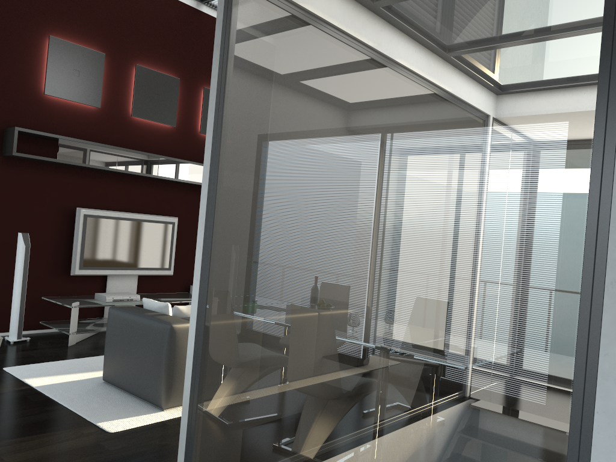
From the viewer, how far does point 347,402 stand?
78.5 inches

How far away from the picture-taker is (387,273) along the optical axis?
6.28ft

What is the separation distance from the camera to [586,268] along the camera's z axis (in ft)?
4.90

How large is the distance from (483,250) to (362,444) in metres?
0.84

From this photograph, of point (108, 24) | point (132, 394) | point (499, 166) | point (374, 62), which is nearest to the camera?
point (499, 166)

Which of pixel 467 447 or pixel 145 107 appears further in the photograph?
pixel 145 107

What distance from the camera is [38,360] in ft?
16.7

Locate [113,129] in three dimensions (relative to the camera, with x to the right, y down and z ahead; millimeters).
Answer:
(-2472, -1299, 6797)

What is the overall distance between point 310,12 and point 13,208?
16.4 ft

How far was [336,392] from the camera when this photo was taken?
2029mm

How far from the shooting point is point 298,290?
2187 mm

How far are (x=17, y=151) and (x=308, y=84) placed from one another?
4.94m

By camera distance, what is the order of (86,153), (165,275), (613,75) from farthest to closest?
1. (165,275)
2. (86,153)
3. (613,75)

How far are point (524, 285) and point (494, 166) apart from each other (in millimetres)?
382

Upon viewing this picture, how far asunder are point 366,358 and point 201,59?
266 inches

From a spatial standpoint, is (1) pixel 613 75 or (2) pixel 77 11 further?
(2) pixel 77 11

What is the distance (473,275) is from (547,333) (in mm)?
276

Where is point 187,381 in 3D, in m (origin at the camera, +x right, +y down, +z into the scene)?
(-0.59, 0.73, 2.61)

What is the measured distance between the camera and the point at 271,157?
7.67ft

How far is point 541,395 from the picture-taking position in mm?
1551

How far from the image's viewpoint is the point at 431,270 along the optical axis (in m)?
1.80

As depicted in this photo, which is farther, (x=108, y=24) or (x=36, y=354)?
(x=108, y=24)

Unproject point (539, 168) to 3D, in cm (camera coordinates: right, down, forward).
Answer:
(69, -19, 160)
